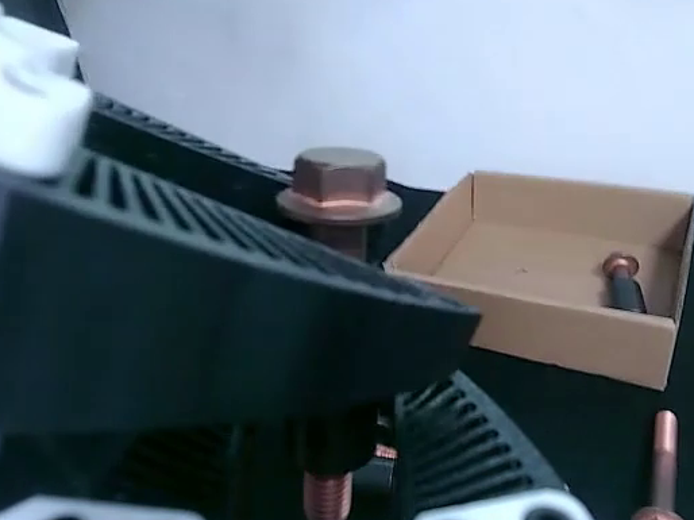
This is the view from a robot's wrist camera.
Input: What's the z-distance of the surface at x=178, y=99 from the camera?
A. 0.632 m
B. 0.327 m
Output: A
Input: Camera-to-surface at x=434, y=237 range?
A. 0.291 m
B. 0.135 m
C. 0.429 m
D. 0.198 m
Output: C
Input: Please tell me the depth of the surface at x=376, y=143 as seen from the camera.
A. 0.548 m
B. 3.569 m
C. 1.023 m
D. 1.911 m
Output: A
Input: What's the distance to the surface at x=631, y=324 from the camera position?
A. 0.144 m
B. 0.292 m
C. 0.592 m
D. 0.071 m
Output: B
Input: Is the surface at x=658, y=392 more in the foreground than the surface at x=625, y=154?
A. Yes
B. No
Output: A
